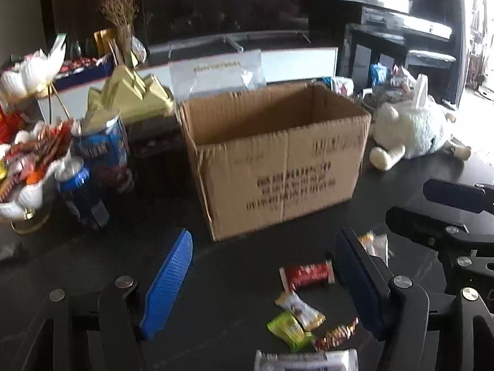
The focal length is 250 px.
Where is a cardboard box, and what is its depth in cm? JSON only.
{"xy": [273, 155], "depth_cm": 28.1}
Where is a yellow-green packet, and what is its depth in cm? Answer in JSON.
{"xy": [285, 326], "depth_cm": 23.7}
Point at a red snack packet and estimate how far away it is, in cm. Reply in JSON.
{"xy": [294, 278], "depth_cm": 28.1}
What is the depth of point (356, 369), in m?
0.185
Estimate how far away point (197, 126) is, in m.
0.380
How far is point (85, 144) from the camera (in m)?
0.326
